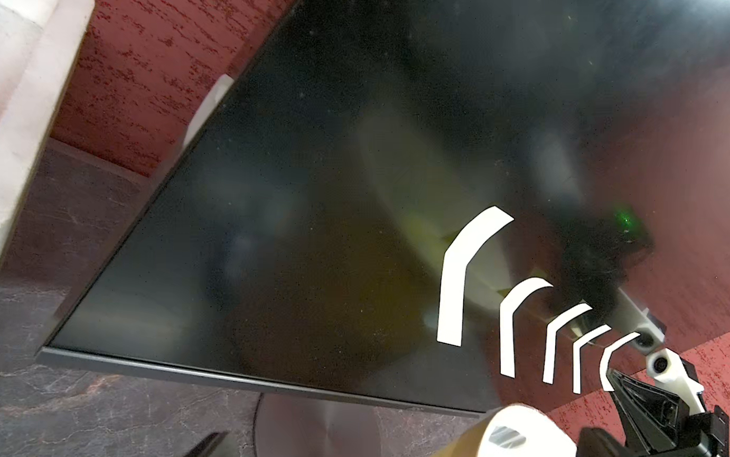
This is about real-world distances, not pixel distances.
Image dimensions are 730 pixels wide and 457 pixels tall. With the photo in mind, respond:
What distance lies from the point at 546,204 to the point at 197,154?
0.154 metres

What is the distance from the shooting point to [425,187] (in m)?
0.151

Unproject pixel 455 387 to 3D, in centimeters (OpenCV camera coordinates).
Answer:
(9.2, 15.0, 34.4)

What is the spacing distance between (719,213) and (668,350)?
287 mm

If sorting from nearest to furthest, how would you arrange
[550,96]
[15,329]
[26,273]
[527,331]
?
[550,96], [527,331], [15,329], [26,273]

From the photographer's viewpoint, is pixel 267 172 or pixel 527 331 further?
pixel 527 331

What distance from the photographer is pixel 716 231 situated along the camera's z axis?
216 millimetres

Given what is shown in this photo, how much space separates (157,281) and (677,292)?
380mm

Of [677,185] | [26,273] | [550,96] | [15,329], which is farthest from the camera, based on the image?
[26,273]

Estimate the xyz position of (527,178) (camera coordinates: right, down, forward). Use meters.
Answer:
(0.075, -0.021, 0.157)

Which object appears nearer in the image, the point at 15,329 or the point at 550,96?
the point at 550,96

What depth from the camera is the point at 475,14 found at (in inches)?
4.16

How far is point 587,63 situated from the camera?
0.393ft

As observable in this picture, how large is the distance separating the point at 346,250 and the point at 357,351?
0.105m

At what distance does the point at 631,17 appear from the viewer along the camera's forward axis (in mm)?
111

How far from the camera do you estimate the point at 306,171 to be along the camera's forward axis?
0.138 m

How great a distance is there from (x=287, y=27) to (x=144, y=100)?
1.597 feet

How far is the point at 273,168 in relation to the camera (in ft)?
0.445

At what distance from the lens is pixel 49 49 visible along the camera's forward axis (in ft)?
0.726

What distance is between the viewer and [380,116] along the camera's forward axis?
12.6cm

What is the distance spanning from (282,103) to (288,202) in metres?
0.040

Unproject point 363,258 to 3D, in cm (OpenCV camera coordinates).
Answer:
(0.0, 1.5, 17.9)

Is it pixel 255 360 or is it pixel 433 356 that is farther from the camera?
pixel 433 356
